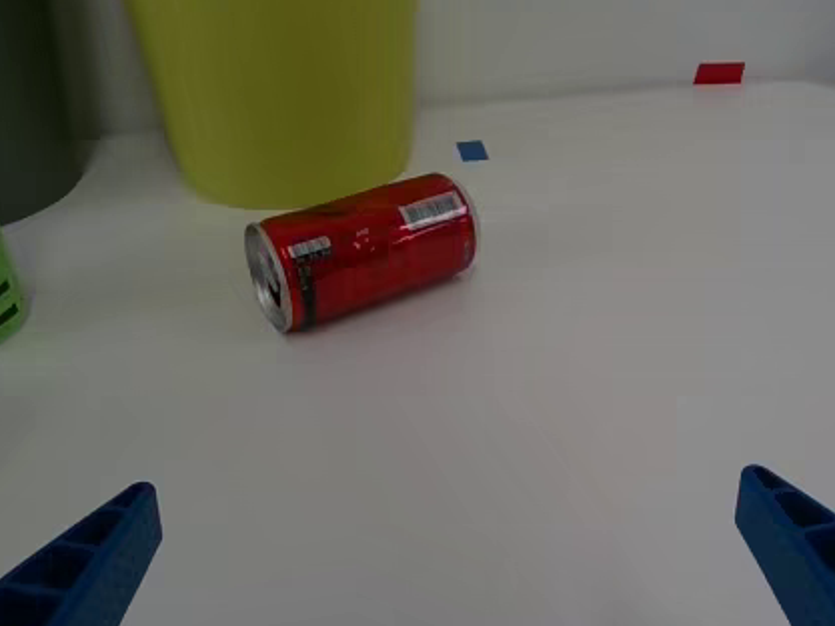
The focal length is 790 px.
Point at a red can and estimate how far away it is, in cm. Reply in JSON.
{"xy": [301, 271], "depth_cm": 34.5}
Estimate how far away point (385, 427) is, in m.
0.315
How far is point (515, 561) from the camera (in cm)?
25.7
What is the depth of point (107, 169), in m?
0.556
